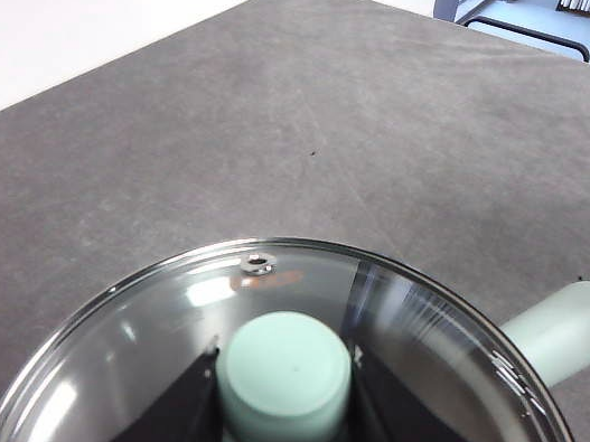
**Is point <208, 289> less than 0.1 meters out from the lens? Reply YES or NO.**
NO

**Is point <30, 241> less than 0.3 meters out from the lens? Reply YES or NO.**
NO

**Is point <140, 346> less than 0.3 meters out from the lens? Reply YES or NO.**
YES

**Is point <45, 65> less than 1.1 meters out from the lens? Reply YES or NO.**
YES

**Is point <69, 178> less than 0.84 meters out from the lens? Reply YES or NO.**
YES

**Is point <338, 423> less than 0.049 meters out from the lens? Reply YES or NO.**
NO

